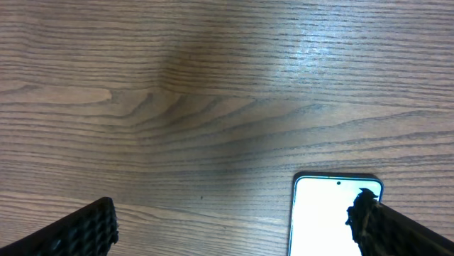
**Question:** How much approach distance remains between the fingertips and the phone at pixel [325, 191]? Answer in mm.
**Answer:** 94 millimeters

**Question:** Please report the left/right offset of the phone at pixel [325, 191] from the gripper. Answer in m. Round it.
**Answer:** 0.09 meters to the right

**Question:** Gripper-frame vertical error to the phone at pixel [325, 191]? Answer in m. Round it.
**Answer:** 0.07 meters down

